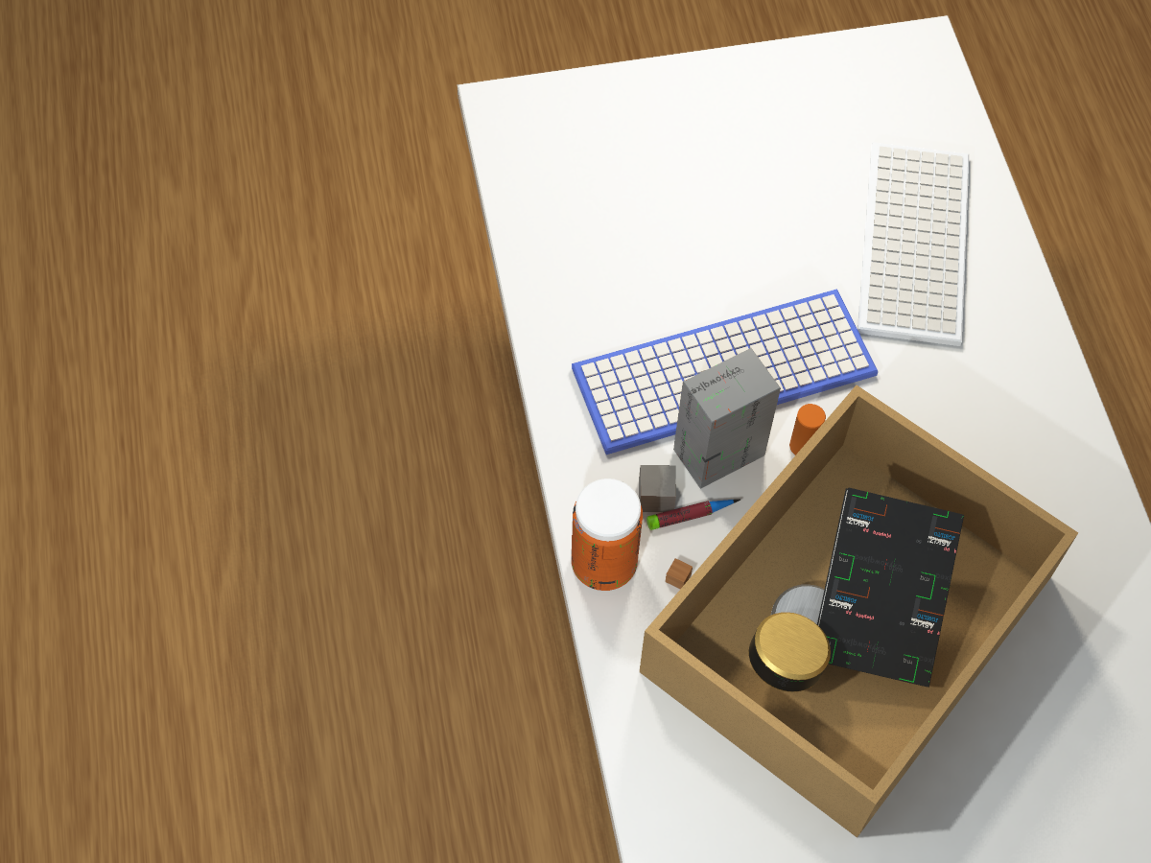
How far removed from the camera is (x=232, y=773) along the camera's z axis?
102.46 inches

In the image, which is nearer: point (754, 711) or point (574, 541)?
point (754, 711)

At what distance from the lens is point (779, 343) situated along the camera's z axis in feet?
7.12

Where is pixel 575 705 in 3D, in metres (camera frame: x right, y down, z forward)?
(0.001, 0.420, 2.664)

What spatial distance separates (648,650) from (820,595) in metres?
0.22

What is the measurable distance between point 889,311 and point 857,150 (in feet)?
0.89

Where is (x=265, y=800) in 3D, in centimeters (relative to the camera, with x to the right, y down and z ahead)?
(-46.2, 54.9, 258.3)

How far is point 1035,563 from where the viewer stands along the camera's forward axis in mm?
2013

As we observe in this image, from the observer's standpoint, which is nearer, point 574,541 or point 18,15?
point 574,541

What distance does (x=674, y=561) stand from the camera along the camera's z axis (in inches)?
79.17

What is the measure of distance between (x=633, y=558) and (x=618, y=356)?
300mm

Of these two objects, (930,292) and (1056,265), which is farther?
(1056,265)

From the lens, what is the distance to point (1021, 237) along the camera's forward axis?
227.3cm

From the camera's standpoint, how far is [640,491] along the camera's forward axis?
204.3 centimetres

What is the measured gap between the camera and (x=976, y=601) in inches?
79.30

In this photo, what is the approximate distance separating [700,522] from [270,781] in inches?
35.76

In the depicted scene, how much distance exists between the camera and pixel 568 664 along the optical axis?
2696mm
